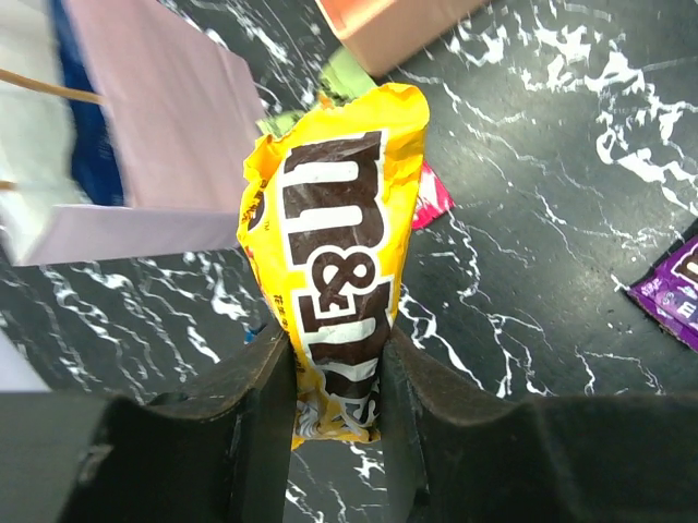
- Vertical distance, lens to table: 35.2 cm
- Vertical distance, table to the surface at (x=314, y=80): 0.0 cm
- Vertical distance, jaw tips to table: 21.4 cm
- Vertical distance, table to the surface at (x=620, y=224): 0.0 cm
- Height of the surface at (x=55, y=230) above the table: 20.2 cm
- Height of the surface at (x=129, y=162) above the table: 19.8 cm
